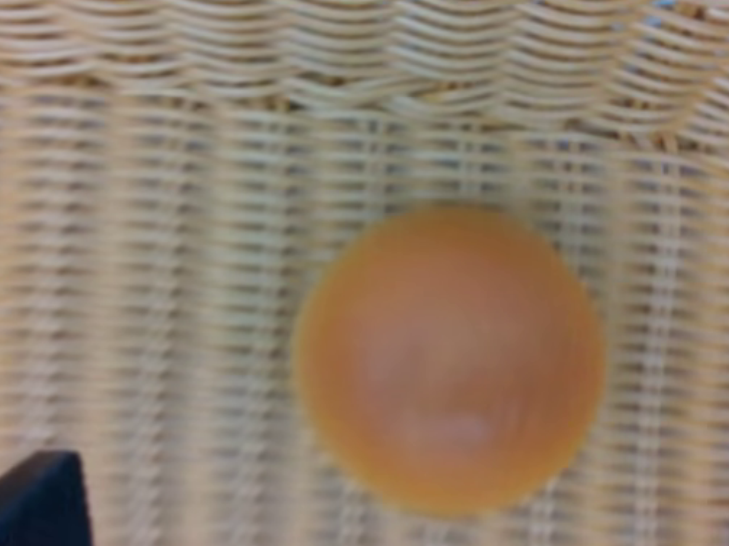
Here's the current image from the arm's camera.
**Question:** If you measured from the camera, would the spot at <589, 99> or the spot at <548, 315> be closer?
**Answer:** the spot at <548, 315>

**Question:** Please report the distance between the lens and the red-yellow fruit at <448, 357>. In cm, please.
**Answer:** 17.3 centimeters

**Question:** The spot at <312, 322> — depth? In cm, please.
**Answer:** 19.8 centimeters

**Question:** So how far is the spot at <713, 231> from the red-yellow fruit at <448, 357>? In cm, please.
**Answer:** 9.2 centimeters

**Question:** What's the distance from my viewpoint to the spot at <713, 231>? In cm, please.
**Answer:** 22.2 centimeters

**Question:** camera to the spot at <339, 539> distance pls
In cm, please.
**Answer:** 21.7 centimeters

**Question:** What distance is the spot at <629, 222> from the camera at? In cm, please.
**Answer:** 22.2 centimeters

